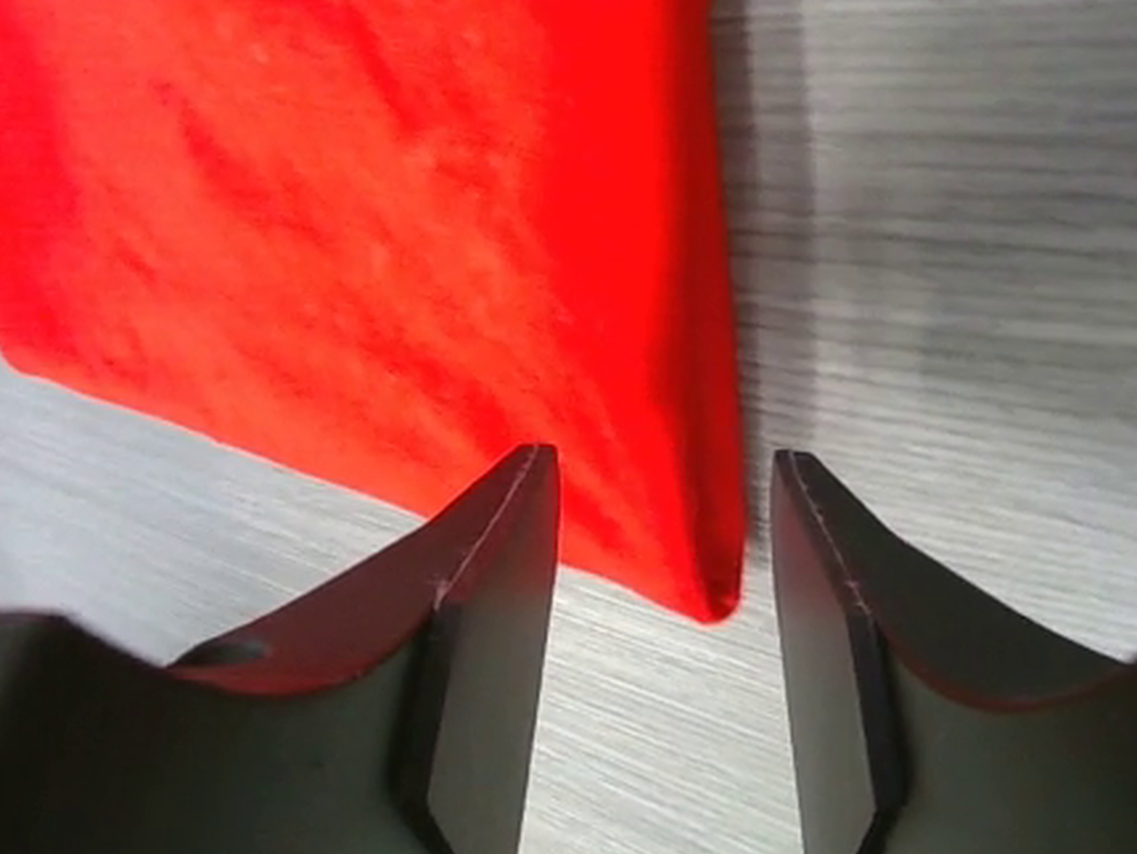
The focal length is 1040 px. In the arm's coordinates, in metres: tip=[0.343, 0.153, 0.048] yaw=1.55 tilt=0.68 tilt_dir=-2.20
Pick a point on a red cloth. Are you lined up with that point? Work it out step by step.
Red cloth: pixel (308, 9)
Where the gripper would land, going straight down: (775, 364)
Offset right in the picture ≈ -0.086 m
Offset up in the picture ≈ 0.051 m
Picture right, in the arm's axes = (cos(yaw), sin(yaw)) = (cos(1.55), sin(1.55)) = (0.021, 1.000)
Picture up, in the arm's axes = (-sin(yaw), cos(yaw)) = (-1.000, 0.021)
Move = offset right × picture right + offset up × picture up = -0.086 × (0.021, 1.000) + 0.051 × (-1.000, 0.021) = (-0.053, -0.085) m
New position = tip + move = (0.343, 0.153) + (-0.053, -0.085) = (0.290, 0.068) m
Distance to move = √((-0.053)² + (-0.085)²) = 0.100 m
Lined up (within 0.02 m)? 0.100 ≥ 0.02, so no
